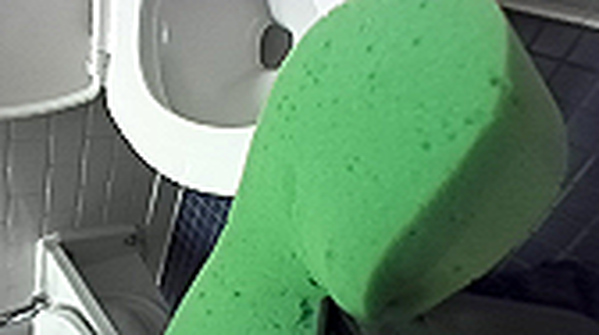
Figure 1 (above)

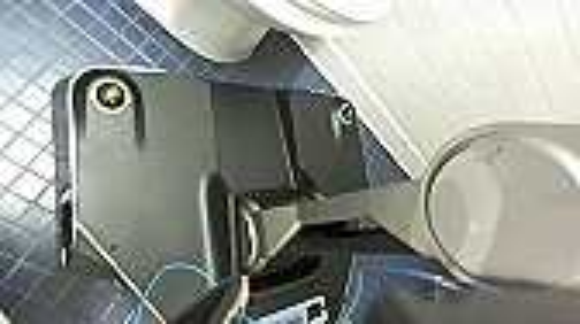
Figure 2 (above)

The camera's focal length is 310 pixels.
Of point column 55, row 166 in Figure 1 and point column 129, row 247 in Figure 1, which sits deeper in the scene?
point column 129, row 247 in Figure 1
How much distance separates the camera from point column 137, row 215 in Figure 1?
109.4 centimetres
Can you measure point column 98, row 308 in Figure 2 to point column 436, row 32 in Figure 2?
110.9 centimetres
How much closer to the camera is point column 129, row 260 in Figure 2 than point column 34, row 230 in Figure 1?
39.5 centimetres
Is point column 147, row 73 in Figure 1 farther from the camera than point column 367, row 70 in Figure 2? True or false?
false
